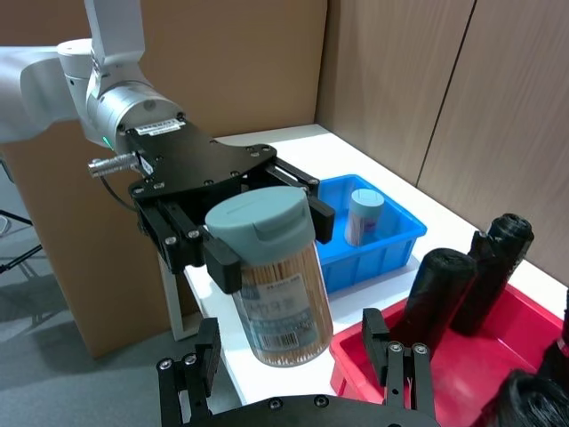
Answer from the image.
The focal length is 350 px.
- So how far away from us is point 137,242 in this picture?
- 87.5 centimetres
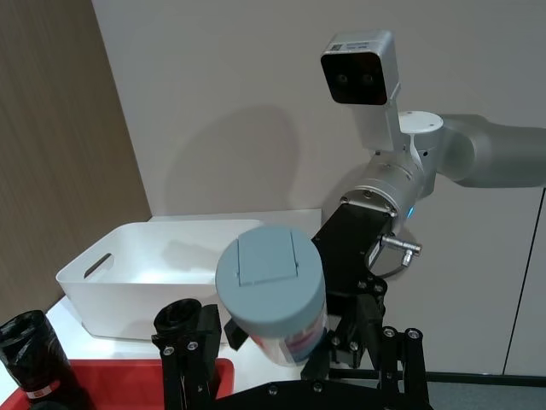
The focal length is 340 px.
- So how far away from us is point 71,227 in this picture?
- 68.0 centimetres
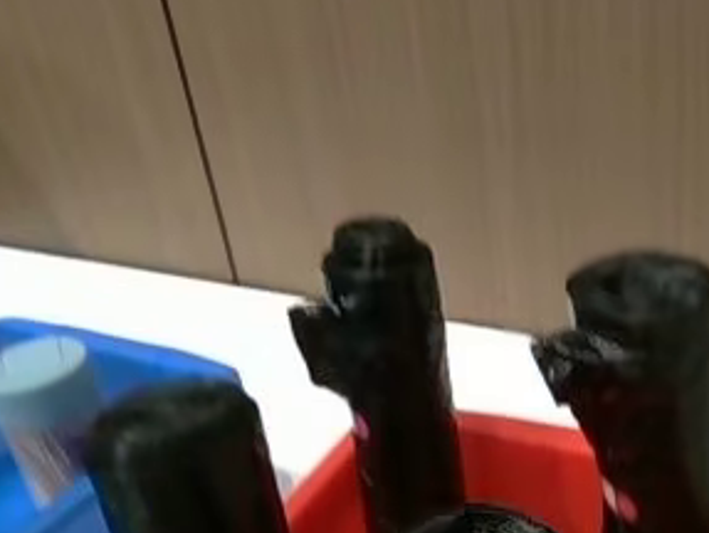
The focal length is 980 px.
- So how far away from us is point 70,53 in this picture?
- 69.6 centimetres
